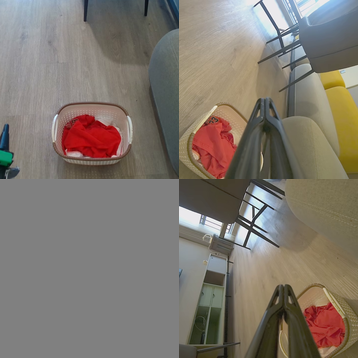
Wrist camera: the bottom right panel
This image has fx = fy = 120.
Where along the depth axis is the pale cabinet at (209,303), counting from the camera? ~1.81 metres
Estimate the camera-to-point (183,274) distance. ~2.44 metres
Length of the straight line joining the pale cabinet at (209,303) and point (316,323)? ~1.70 metres
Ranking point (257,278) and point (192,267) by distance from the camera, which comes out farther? point (192,267)
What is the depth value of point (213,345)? ~1.50 metres
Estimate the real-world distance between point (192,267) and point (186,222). ~1.25 metres
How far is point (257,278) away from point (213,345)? ~0.96 metres
